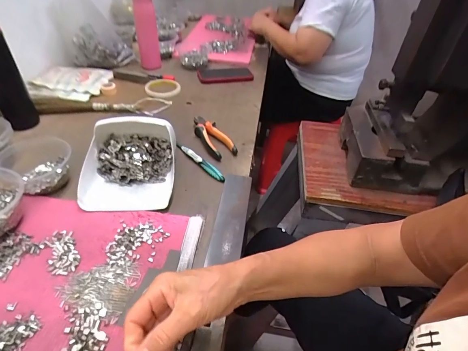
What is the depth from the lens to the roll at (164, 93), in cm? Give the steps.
Edges: (144, 88), (180, 88)
True size across the view ~ 10.3 cm
Size in pixels = 180 - 144 = 36 px
Focal length ~ 290 px
Distance from the camera = focal length * true size / size in pixels = 290 * 10.3 / 36 = 83.0 cm
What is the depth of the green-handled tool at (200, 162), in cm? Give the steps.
Edges: (177, 143), (224, 181)
True size across the view ~ 12.1 cm
Size in pixels = sqrt((224 - 177)**2 + (181 - 143)**2) = 60 px
Distance from the camera = focal length * true size / size in pixels = 290 * 12.1 / 60 = 58.5 cm
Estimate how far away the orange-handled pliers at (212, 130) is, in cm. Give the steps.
Edges: (197, 116), (234, 156)
True size across the view ~ 11.9 cm
Size in pixels = sqrt((234 - 197)**2 + (156 - 116)**2) = 54 px
Distance from the camera = focal length * true size / size in pixels = 290 * 11.9 / 54 = 63.9 cm
